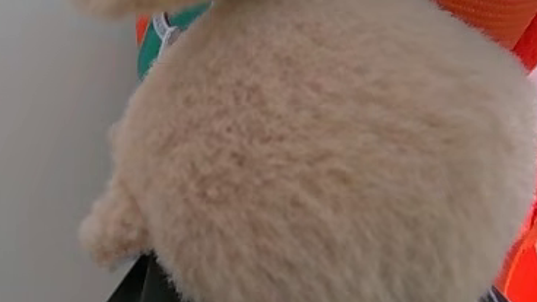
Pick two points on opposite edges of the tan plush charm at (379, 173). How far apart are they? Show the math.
Actual size ~ 5.4 cm
Endpoints: (106, 188), (535, 165)
Size in the image = sqrt((535 - 106)**2 + (188 - 165)**2) = 430 px
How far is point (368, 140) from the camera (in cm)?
6.2
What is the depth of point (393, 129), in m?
0.062
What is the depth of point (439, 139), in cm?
6.2
